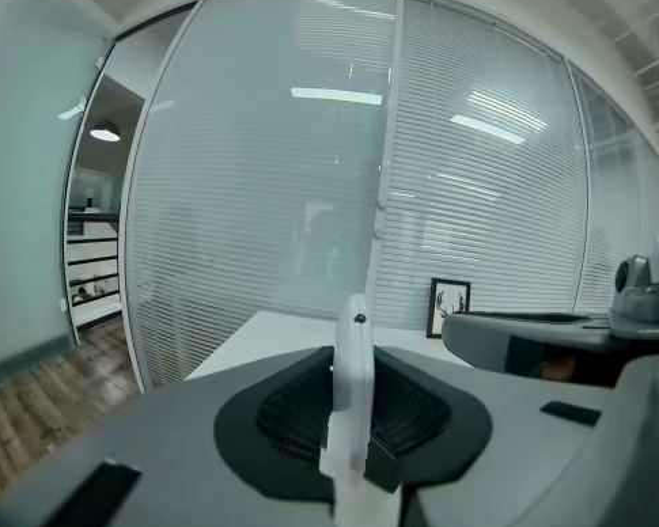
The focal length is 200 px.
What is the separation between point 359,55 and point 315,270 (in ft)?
2.879

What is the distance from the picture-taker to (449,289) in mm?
657

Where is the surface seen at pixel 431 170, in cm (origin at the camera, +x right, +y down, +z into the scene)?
(36.0, -32.8, 62.9)

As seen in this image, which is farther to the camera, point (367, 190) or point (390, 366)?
point (367, 190)

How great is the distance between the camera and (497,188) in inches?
24.09

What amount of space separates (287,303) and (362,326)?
66.4cm

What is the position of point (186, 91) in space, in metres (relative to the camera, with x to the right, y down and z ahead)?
(-0.669, -0.755, 0.648)

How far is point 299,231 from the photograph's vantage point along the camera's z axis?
27.42 inches

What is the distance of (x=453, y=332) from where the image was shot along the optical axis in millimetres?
122

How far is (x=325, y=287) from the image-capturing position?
717mm

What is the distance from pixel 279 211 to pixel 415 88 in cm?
70.4

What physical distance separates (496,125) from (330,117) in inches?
26.95

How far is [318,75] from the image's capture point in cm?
60.4

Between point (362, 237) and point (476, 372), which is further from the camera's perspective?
point (362, 237)

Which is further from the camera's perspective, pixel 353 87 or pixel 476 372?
pixel 353 87

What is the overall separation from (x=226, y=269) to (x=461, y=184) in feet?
3.053

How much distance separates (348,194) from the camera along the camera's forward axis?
665mm

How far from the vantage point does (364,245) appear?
0.685 m

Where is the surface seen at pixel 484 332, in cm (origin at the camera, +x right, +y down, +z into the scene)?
(8.5, 4.0, 9.5)

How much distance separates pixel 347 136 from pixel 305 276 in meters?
0.516

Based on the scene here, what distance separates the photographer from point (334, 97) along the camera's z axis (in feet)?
2.014
